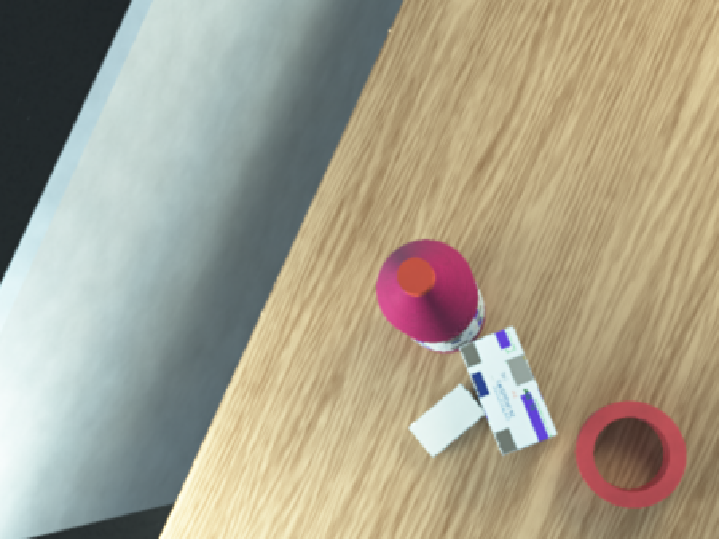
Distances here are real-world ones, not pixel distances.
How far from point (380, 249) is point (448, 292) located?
29.7 cm

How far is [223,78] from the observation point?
46.39 inches

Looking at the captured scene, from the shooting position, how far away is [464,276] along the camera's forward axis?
864 mm

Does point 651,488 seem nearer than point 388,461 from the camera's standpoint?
Yes

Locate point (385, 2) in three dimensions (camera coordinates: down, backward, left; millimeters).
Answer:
(-439, -1642, -42)

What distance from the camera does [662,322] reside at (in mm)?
1068

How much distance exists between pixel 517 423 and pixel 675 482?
0.559 feet

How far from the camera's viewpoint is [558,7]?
1.138 m

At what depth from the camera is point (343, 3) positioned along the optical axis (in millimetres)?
1460

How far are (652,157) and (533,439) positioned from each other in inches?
13.58

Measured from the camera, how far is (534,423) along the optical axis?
997mm

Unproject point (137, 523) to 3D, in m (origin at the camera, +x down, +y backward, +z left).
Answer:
(0.459, -1.768, 0.400)

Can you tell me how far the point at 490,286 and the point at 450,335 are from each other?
0.206 metres

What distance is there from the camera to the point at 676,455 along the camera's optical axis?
1000 millimetres

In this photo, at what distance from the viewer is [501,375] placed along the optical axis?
1.009m

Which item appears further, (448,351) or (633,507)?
(448,351)
